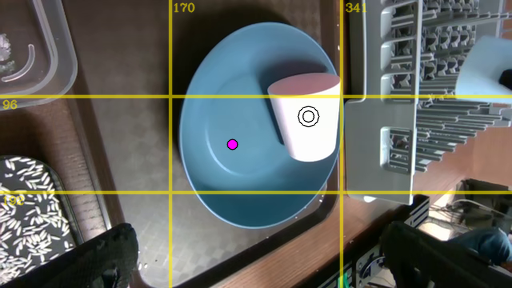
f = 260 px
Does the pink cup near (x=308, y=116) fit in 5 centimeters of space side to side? no
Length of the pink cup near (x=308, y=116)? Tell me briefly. I'd guess 9.6 centimeters.
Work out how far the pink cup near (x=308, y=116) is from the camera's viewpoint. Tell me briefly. I'd say 25.7 centimeters.
